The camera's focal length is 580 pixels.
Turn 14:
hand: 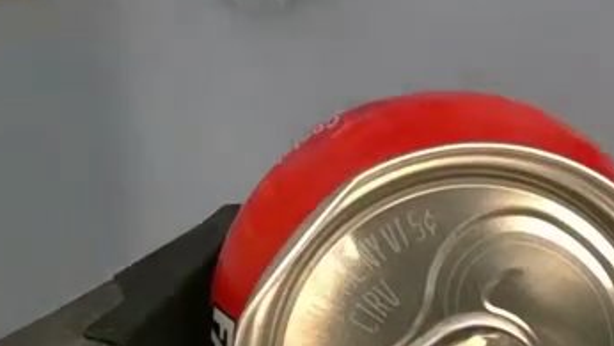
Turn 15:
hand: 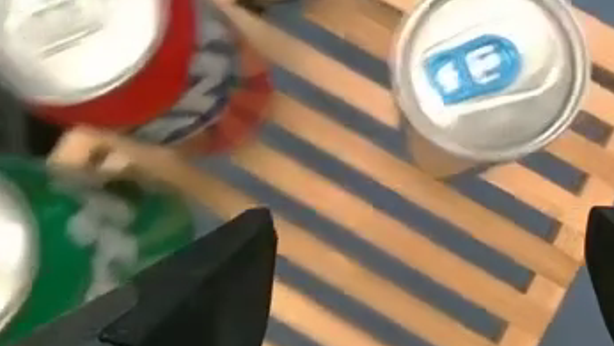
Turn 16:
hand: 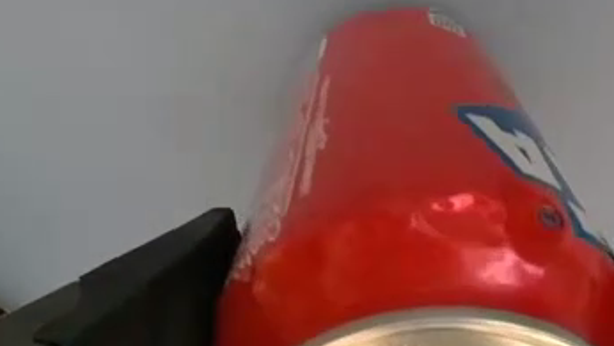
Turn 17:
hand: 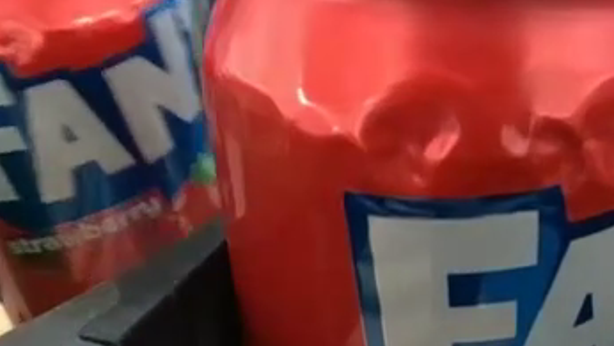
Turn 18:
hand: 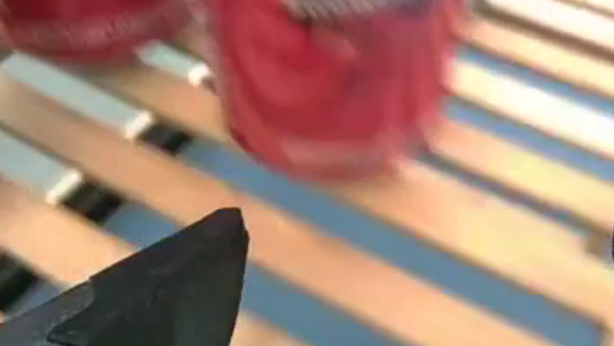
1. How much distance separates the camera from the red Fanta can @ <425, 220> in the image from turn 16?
7.3 cm
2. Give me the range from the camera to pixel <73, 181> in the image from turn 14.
29.5 cm
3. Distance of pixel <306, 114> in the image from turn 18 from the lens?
13.4 cm
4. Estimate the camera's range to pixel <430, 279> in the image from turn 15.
28.2 cm
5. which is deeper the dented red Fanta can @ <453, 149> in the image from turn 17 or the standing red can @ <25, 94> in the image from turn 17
the standing red can
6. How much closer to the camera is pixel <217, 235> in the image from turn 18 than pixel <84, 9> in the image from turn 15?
7.7 cm
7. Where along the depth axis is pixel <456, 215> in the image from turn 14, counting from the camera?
7.0 cm
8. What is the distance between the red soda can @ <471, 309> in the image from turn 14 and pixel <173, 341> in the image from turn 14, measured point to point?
3.7 cm
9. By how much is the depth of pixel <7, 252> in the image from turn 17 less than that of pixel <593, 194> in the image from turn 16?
3.8 cm
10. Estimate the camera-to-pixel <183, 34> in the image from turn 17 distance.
13.9 cm
